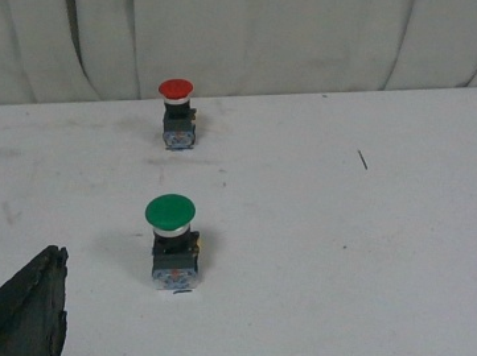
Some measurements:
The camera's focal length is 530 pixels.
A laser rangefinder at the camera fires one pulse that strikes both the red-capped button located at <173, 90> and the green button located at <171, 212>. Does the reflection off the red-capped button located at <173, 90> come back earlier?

no

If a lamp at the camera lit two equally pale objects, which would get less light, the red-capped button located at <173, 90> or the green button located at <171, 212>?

the red-capped button

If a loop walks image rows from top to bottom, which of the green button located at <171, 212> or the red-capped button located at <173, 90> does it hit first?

the red-capped button

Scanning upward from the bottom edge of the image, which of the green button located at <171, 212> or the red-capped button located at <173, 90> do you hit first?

the green button

